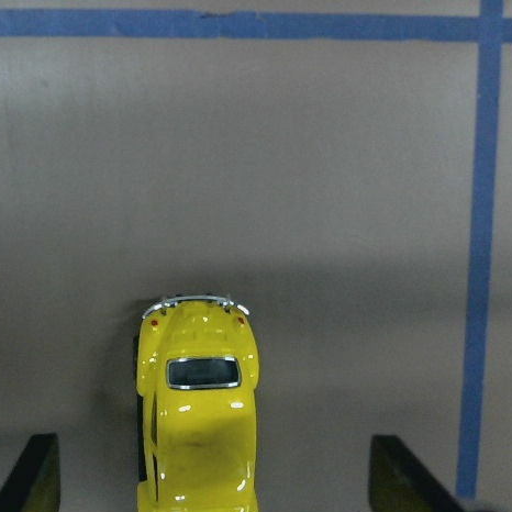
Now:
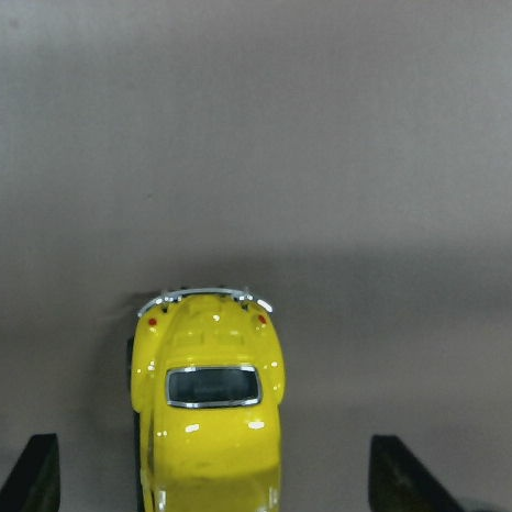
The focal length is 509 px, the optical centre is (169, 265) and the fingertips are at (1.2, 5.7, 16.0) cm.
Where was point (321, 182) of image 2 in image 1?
[287, 211]
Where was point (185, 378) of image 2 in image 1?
[180, 366]
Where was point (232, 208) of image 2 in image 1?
[217, 231]
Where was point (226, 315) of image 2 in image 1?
[213, 317]
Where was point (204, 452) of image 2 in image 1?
[196, 424]
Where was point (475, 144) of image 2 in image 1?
[407, 182]
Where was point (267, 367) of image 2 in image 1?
[245, 358]
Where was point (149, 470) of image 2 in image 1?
[153, 440]
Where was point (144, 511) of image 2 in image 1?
[146, 478]
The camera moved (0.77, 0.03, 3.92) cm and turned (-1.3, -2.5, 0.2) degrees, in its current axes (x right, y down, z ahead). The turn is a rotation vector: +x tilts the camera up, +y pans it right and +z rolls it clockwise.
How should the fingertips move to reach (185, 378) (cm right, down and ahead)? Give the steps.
Same point in image 1: (180, 366)
Lens distortion: small
Without the rotation = (180, 366) rotated by (1.3, 2.5, -0.2) degrees = (202, 354)
Parallax in y = 354 - 378 = -24 px
Pixels from centre = 354 - 265 = 89 px
Depth = (focal length * move down - pixels from centre * move ahead) / parallax = (509 * 0.03 - 89 * 3.92) / (-24) = (15.27 - 348.88) / (-24) = -333.61 / (-24) = 13.9 cm
Right of the camera = (x - centre x) * depth / focal length = (185 - 169) * 13.9 / 509 = 0.4 cm
Down from the camera = (y - centre y) * depth / focal length = (378 - 265) * 13.9 / 509 = 3.1 cm
Offset = (right, down, depth) - fingertips = (0.4, 3.1, 13.9) - (1.2, 5.7, 16.0) = (-0.8, -2.6, -2.1) cm
Between the fingers? no
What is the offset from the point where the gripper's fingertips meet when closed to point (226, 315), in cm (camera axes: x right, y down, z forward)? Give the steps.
Same point in image 1: (213, 317)
Lens distortion: small, but the shift is too small to rely on once the turn is undone
Depth ~ 15.0 cm
Right of the camera = (x - centre x) * depth / focal length = (226 - 169) * 15.0 / 509 = 1.7 cm
Down from the camera = (y - centre y) * depth / focal length = (315 - 265) * 15.0 / 509 = 1.5 cm
Offset = (right, down, depth) - fingertips = (1.7, 1.5, 15.0) - (1.2, 5.7, 16.0) = (0.5, -4.2, -1.0) cm
Between the fingers? no
